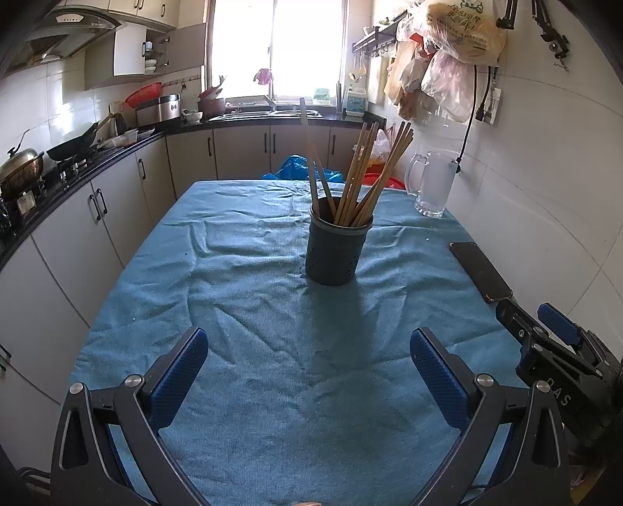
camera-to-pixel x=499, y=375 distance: 21.7 cm.
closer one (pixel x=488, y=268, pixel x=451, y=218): Pixel x=488, y=268.
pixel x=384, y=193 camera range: 61.5 cm.
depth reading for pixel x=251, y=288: 32.3 cm.
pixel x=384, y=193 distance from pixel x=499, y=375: 52.4 cm.
